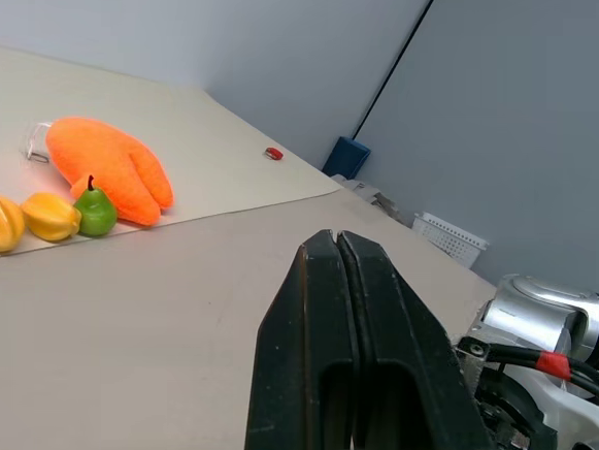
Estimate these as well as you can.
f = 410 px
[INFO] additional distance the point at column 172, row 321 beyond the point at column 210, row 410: 4.2 centimeters.
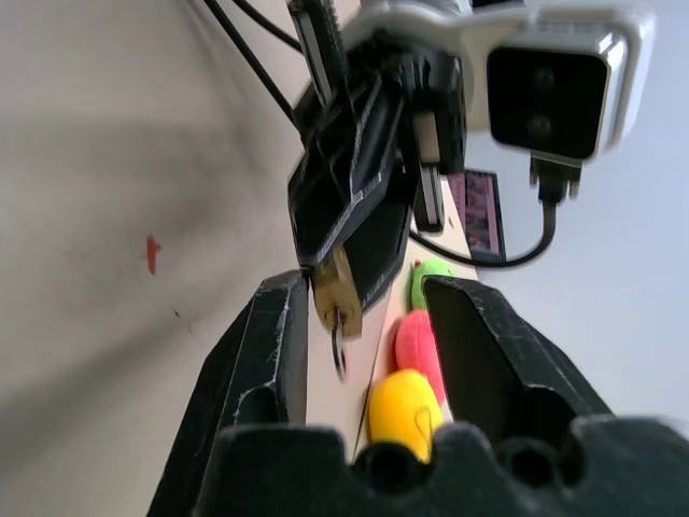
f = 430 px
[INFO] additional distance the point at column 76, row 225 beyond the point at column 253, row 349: 8.3 centimeters.
